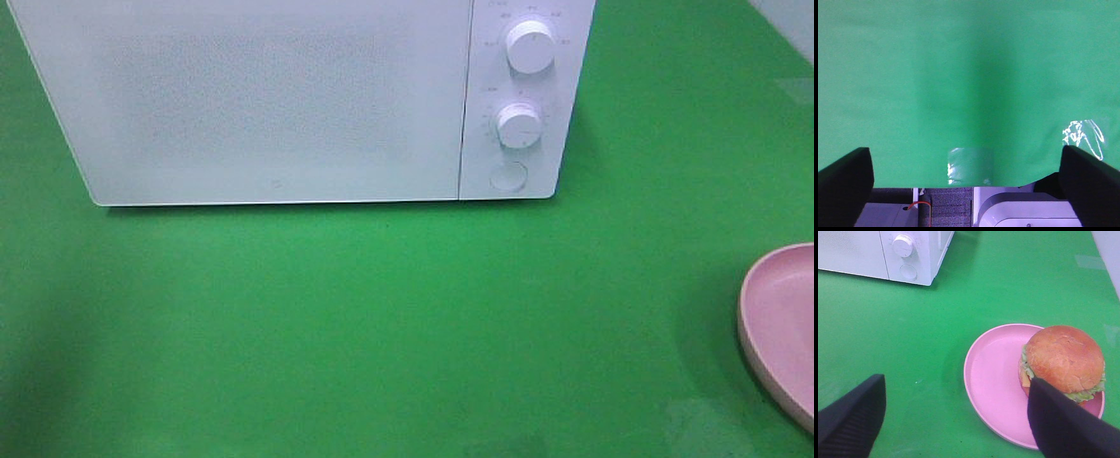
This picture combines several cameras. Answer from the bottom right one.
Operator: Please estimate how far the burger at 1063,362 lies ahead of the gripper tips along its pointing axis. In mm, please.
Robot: 154 mm.
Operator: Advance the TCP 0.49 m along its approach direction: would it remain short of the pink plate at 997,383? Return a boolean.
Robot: False
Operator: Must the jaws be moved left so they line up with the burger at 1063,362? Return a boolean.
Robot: False
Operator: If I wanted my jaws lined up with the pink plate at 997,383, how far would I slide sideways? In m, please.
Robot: 0.062 m right.
